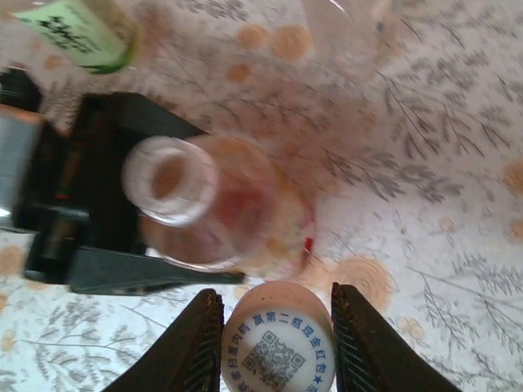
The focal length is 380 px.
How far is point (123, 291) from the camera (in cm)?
19.3
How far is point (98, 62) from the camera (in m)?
0.330
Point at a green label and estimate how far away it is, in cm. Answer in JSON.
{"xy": [85, 22], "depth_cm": 28.9}
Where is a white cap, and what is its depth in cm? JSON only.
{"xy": [279, 340], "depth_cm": 9.1}
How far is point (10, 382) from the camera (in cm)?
32.0
